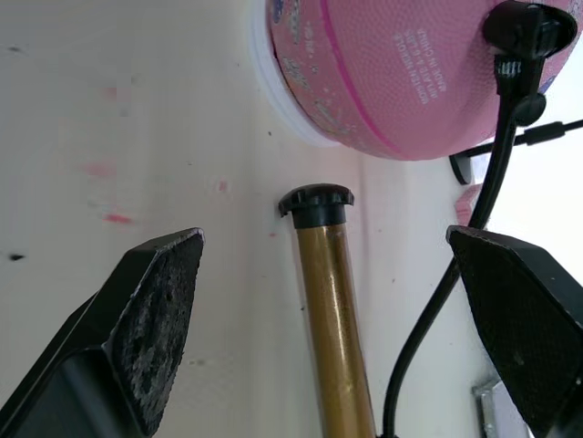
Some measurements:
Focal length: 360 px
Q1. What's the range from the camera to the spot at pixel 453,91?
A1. 0.176 meters

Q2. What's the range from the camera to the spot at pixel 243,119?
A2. 0.215 meters

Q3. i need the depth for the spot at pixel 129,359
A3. 0.061 meters

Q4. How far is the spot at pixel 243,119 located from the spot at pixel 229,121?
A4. 0.013 meters

